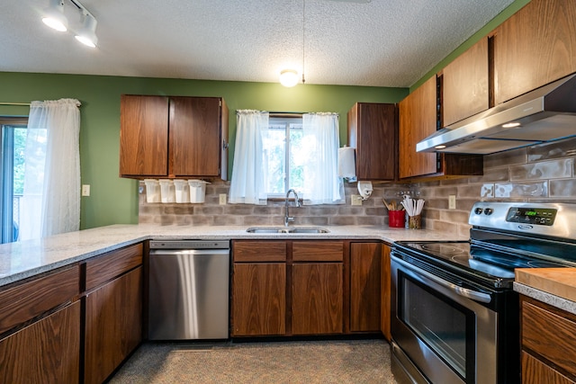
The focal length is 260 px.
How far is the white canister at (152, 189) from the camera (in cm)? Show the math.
Edge pixels: (151, 178), (153, 203)
Actual size ≈ 23.5 cm
Apparent size = √((153 − 151)² + (203 − 178)²) = 25 px
Distance from the camera = focal length × actual size ÷ apparent size = 260 × 23.5 ÷ 25 = 244.4 cm
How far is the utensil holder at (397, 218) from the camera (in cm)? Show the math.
Edge pixels: (396, 210), (396, 228)
Actual size ≈ 17.9 cm
Apparent size = 228 − 210 = 18 px
Distance from the camera = focal length × actual size ÷ apparent size = 260 × 17.9 ÷ 18 = 258.6 cm
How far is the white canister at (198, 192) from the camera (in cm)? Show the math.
Edge pixels: (197, 179), (197, 203)
Actual size ≈ 22.9 cm
Apparent size = 203 − 179 = 24 px
Distance from the camera = focal length × actual size ÷ apparent size = 260 × 22.9 ÷ 24 = 248.1 cm
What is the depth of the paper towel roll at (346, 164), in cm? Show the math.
Edge pixels: (346, 146), (347, 179)
Actual size ≈ 31.5 cm
Apparent size = √((347 − 346)² + (179 − 146)²) = 33 px
Distance from the camera = focal length × actual size ÷ apparent size = 260 × 31.5 ÷ 33 = 248.2 cm
